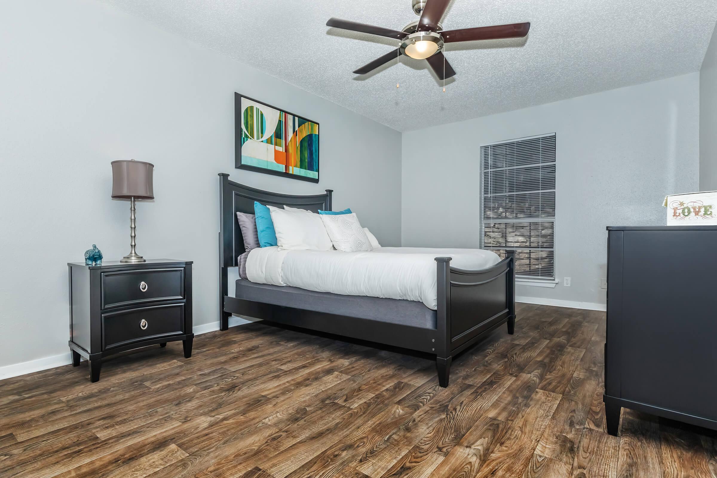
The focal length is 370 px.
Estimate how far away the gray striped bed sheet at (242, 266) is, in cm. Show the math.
Endpoints: (247, 249), (245, 279)
True size ~ 26.1 cm
Size in pixels = sqrt((247 - 245)**2 + (279 - 249)**2) = 30 px
Depth = focal length * true size / size in pixels = 370 * 26.1 / 30 = 321.9 cm
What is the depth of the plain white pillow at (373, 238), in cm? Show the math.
Endpoints: (365, 227), (377, 248)
True size ~ 25.8 cm
Size in pixels = sqrt((377 - 365)**2 + (248 - 227)**2) = 24 px
Depth = focal length * true size / size in pixels = 370 * 25.8 / 24 = 397.8 cm
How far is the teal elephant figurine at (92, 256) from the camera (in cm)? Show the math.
Endpoints: (93, 244), (93, 266)
True size ~ 13.0 cm
Size in pixels = 266 - 244 = 22 px
Depth = focal length * true size / size in pixels = 370 * 13.0 / 22 = 218.6 cm
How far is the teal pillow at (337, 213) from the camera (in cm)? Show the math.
Endpoints: (318, 213), (351, 211)
True size ~ 33.4 cm
Size in pixels = sqrt((351 - 318)**2 + (213 - 211)**2) = 33 px
Depth = focal length * true size / size in pixels = 370 * 33.4 / 33 = 374.5 cm
